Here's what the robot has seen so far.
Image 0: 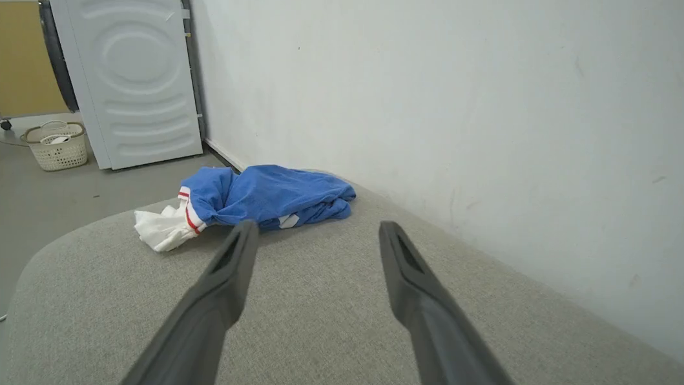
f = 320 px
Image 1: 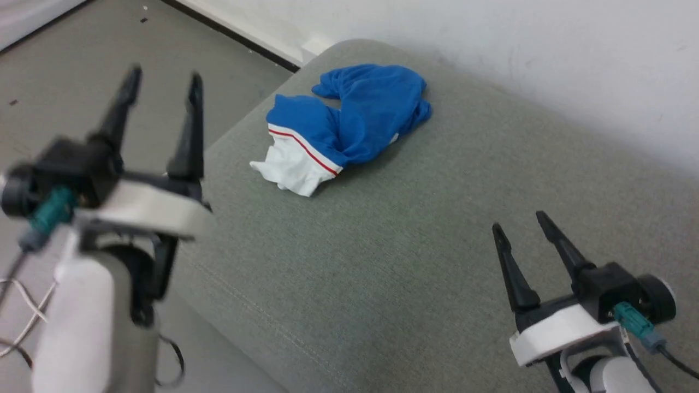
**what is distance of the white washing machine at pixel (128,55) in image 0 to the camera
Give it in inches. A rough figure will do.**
47 inches

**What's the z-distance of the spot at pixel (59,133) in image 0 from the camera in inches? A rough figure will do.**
53 inches

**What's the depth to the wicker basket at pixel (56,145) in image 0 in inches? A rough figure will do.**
50 inches

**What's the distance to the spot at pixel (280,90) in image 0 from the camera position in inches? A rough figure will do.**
37 inches

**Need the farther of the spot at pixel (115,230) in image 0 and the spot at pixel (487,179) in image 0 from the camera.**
the spot at pixel (487,179) in image 0

